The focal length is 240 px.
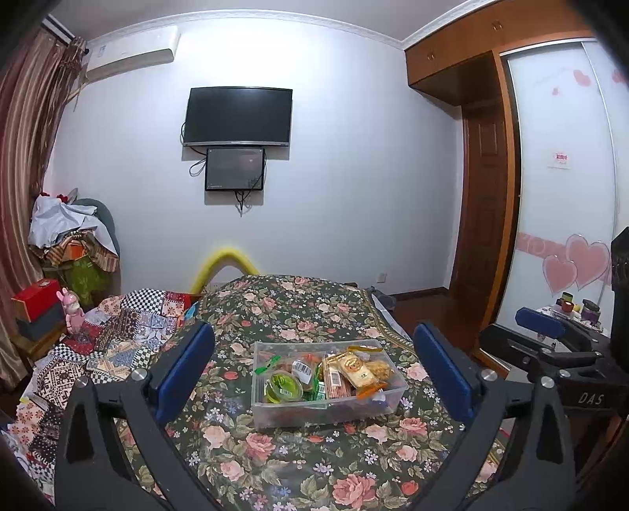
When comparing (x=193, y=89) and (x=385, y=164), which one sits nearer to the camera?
(x=193, y=89)

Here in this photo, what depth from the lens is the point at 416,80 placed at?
5.164 ft

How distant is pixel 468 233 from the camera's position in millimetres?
1991

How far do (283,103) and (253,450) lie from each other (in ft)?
5.829

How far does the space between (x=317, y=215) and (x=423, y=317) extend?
126.9 centimetres

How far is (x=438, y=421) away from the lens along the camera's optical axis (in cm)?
31.9

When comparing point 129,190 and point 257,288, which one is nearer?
point 257,288

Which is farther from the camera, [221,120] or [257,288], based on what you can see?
[221,120]

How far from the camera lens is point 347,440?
303 mm

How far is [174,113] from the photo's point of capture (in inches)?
50.33

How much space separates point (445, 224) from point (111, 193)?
9.666ft

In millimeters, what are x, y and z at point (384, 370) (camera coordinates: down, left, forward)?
(213, -126, 394)

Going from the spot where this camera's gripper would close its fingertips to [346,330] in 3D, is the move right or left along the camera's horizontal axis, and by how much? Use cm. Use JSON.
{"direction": "right", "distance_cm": 9.9}

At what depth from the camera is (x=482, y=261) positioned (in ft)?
5.981

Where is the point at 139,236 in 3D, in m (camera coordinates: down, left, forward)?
(-0.123, 1.269, 1.410)

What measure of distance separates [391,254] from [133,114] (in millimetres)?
2426

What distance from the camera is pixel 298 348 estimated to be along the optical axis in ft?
1.482

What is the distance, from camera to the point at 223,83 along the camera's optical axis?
1.319 meters

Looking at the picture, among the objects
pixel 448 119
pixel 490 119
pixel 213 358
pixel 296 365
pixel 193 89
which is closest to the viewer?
pixel 296 365

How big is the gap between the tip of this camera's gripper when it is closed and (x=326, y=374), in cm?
30.7

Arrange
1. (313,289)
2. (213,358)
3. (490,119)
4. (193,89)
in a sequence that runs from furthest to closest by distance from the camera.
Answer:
(490,119) → (193,89) → (313,289) → (213,358)

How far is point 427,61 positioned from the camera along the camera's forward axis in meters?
1.361

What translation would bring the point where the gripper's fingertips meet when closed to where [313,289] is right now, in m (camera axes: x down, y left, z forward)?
(0.105, 0.009, 0.807)

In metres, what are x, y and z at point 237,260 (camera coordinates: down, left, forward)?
(0.046, 0.554, 1.663)

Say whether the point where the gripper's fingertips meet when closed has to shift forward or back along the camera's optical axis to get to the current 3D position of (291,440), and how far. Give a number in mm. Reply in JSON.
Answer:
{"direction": "forward", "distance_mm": 166}

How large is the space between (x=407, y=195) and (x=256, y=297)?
1.658 meters

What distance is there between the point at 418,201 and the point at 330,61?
1.438 metres
